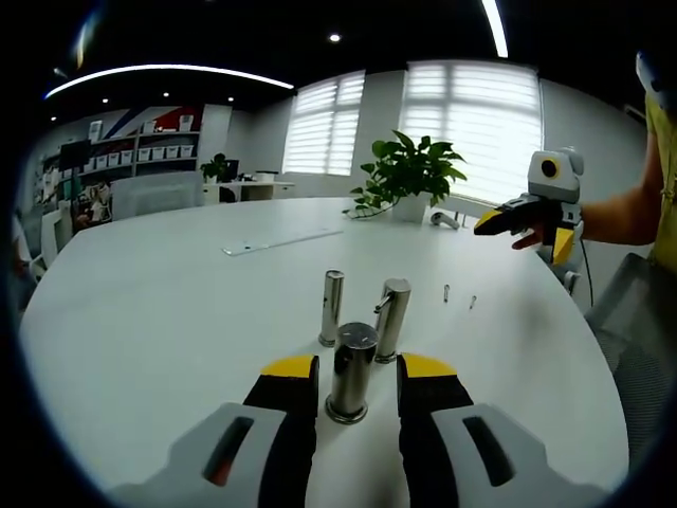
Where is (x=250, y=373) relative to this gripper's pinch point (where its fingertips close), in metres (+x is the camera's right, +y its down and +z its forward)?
(-0.077, 0.023, 0.016)

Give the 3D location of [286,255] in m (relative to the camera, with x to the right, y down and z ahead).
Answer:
(-0.111, -0.005, 0.357)

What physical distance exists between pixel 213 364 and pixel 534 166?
0.400 metres

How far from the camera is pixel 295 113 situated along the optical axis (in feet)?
11.579

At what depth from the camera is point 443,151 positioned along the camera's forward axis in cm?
75.2

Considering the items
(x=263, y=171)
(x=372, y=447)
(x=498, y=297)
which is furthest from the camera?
(x=263, y=171)

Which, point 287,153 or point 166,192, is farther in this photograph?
point 287,153

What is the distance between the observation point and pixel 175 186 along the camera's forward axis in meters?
0.669

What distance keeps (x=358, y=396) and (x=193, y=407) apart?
0.106m

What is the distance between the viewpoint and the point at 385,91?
2.379 meters

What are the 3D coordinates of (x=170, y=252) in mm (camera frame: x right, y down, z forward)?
(-321, -11, 297)

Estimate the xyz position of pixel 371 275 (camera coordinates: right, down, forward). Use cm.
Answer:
(2.6, 2.5, 32.0)

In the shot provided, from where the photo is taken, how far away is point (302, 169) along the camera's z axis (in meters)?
3.637

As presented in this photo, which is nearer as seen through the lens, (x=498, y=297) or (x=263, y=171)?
(x=498, y=297)

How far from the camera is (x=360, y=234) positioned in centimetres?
55.1

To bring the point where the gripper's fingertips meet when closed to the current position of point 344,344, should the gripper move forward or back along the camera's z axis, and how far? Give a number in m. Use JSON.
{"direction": "back", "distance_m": 0.025}

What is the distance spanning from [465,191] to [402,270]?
2.238 m

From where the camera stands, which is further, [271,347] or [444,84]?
[444,84]

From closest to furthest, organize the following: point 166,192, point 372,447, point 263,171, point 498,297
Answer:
point 372,447
point 498,297
point 166,192
point 263,171

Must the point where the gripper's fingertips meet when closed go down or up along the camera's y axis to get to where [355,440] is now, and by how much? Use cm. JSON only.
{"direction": "down", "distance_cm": 4.5}

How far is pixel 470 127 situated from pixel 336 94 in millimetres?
2213

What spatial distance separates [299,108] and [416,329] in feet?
14.645

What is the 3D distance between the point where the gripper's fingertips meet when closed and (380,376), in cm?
4.6

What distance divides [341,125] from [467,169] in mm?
2001

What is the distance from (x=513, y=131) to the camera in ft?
5.311

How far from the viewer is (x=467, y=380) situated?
0.143 meters

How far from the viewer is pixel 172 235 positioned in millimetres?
378
